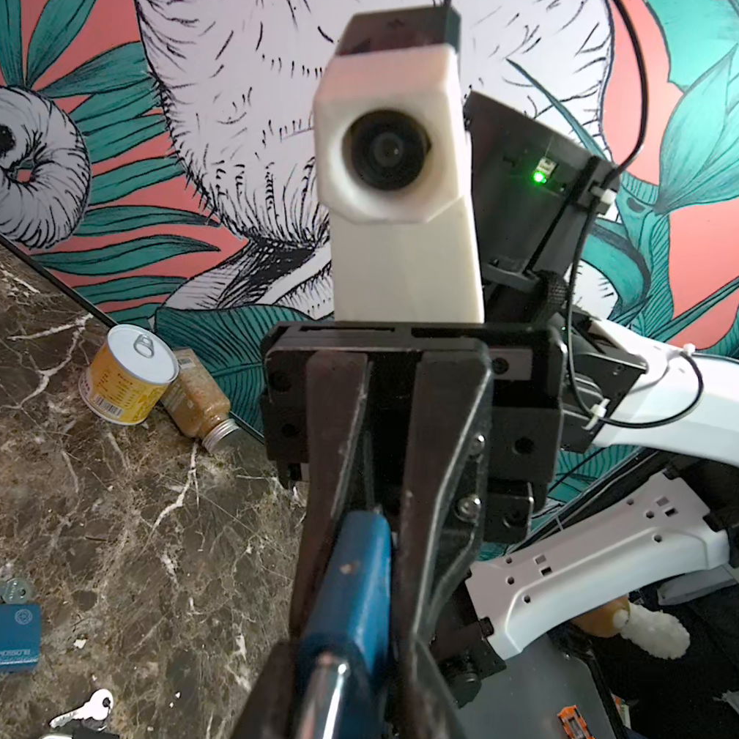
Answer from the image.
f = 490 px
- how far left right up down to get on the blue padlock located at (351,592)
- 0.002 m right; 0.015 m up.
